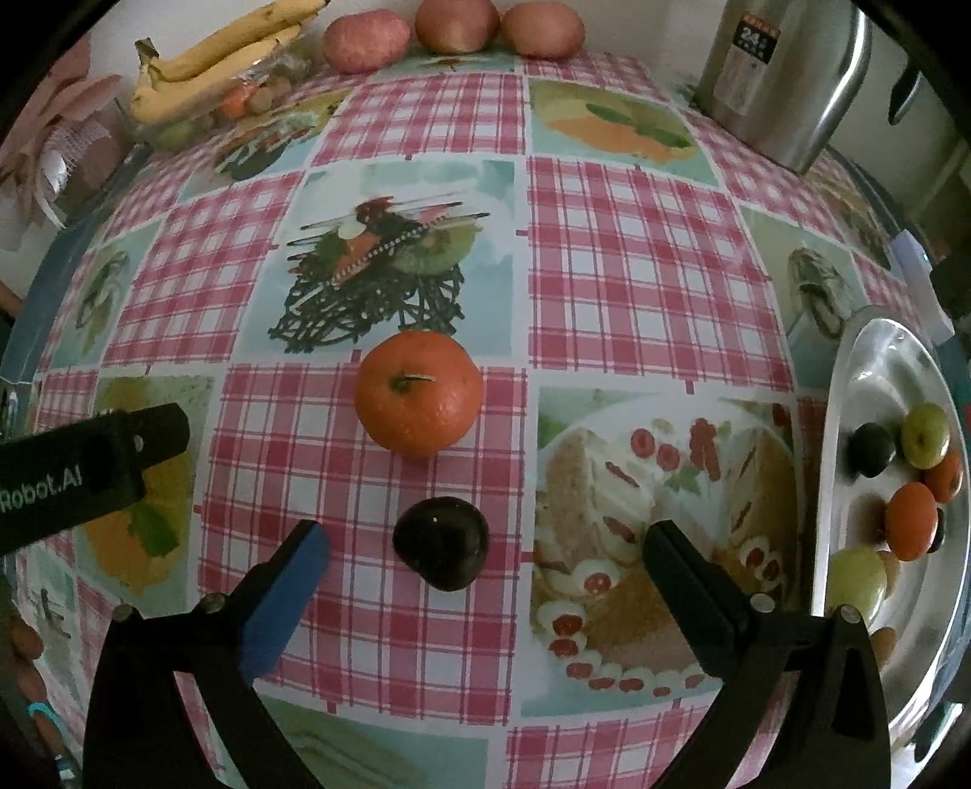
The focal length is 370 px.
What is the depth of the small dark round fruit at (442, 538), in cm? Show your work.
Real size ≈ 2.6 cm
Opposite edges: (408, 509), (480, 569)
Apparent size = √((480 − 408)² + (569 − 509)²) = 94 px
Distance from the camera = focal length × real size / apparent size = 370 × 2.6 / 94 = 10.2 cm
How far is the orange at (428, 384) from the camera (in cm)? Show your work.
Real size ≈ 3.6 cm
Opposite edges: (366, 430), (468, 355)
Apparent size = √((468 − 366)² + (430 − 355)²) = 127 px
Distance from the camera = focal length × real size / apparent size = 370 × 3.6 / 127 = 10.5 cm
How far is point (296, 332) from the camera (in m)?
0.14
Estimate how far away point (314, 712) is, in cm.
9.4
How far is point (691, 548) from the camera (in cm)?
8.3
